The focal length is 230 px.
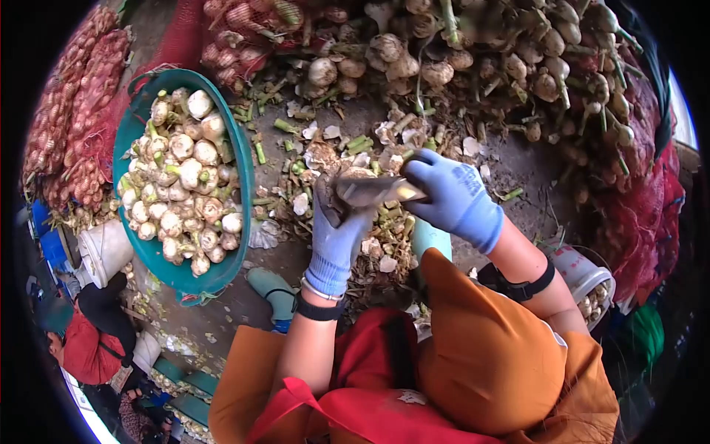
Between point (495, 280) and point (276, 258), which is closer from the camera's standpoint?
point (495, 280)

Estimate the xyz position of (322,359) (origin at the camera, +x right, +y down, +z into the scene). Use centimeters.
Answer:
(-5.5, 19.1, 27.8)

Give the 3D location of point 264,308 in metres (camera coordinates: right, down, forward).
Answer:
(-0.322, 0.278, 0.668)

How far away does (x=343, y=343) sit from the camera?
43.7cm

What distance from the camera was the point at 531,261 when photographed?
231 mm

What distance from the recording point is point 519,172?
1.510 feet

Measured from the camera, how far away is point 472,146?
17.41 inches

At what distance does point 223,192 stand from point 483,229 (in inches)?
18.77

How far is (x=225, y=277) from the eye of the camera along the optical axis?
411 millimetres

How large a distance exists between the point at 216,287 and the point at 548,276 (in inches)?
24.21

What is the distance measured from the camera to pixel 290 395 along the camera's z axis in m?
0.175

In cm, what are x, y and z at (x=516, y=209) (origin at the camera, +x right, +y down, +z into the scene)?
(40.0, -3.7, 48.9)

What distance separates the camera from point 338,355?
0.399m

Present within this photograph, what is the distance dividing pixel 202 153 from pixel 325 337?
0.377 m

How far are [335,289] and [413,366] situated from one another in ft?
0.585

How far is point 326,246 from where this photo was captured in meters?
0.254

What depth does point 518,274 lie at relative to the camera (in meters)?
0.239

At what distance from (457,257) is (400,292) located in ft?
0.582

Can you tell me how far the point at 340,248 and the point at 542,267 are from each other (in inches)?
10.61
